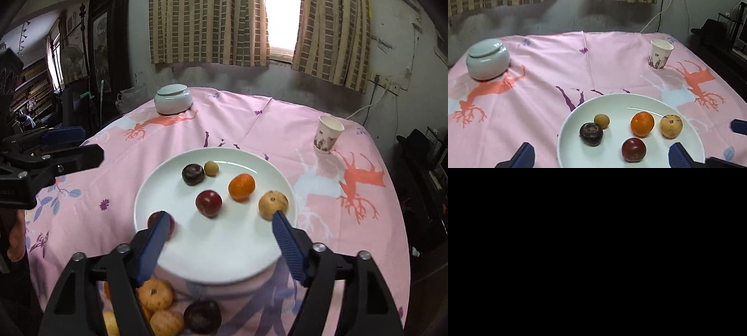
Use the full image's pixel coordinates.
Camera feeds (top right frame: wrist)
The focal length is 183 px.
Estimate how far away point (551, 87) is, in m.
0.424
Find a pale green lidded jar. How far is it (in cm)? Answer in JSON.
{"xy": [488, 60], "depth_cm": 41.2}
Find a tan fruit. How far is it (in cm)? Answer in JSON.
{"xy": [671, 125], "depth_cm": 31.9}
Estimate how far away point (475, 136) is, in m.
0.292
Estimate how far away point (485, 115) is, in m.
0.338
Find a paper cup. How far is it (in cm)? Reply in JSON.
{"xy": [660, 54], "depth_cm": 49.6}
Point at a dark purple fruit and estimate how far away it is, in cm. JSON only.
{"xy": [591, 134], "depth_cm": 30.3}
